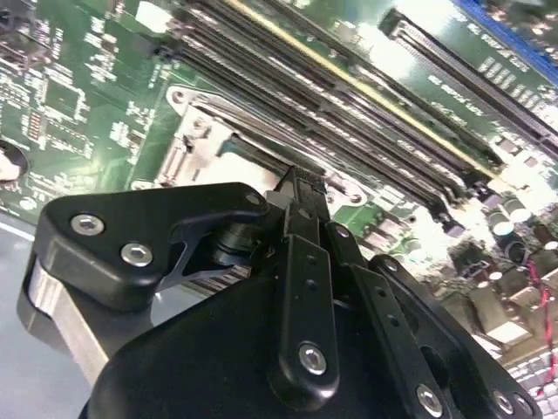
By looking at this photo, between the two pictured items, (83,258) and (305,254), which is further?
(305,254)

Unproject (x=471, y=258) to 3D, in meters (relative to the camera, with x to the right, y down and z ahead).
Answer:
(0.104, 0.028, 0.184)

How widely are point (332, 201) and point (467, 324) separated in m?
0.104

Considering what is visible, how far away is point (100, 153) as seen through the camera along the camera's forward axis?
0.170 meters

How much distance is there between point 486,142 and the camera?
148 mm

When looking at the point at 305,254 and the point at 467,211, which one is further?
the point at 467,211

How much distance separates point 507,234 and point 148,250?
17.8 centimetres

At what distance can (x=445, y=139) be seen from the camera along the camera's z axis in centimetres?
14.7

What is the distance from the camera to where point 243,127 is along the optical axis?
152 millimetres

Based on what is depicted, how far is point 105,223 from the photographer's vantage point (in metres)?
0.076

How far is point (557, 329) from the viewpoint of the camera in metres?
0.172

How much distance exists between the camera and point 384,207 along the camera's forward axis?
174mm

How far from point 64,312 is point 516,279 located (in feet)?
0.680

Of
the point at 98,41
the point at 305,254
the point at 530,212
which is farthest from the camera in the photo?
the point at 530,212

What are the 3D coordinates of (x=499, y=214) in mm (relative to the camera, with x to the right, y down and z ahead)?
(109, 4, 168)

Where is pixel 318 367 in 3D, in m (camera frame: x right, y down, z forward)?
(0.008, 0.030, 0.064)

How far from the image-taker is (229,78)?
0.141 metres

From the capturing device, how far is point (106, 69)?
14.5 cm

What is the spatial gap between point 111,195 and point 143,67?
83 mm

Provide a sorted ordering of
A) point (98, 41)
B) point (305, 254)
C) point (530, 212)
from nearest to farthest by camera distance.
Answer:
point (305, 254) → point (98, 41) → point (530, 212)

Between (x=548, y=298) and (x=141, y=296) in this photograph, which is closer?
(x=141, y=296)

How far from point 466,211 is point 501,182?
19 mm

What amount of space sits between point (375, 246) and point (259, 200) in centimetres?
9.9
